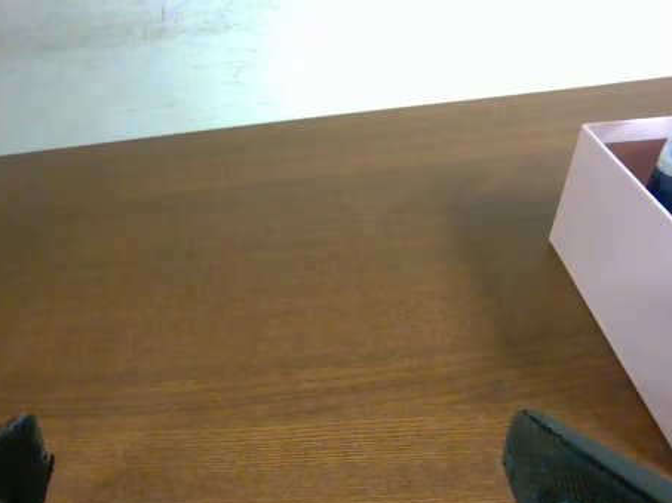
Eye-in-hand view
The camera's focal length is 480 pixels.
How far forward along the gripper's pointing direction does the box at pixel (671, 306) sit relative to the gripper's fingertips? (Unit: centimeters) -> 12.6 cm
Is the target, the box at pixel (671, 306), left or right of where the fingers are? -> right
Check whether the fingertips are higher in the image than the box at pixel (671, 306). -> no
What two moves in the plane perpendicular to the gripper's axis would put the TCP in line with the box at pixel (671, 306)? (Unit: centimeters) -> right 18.6 cm and down 4.4 cm
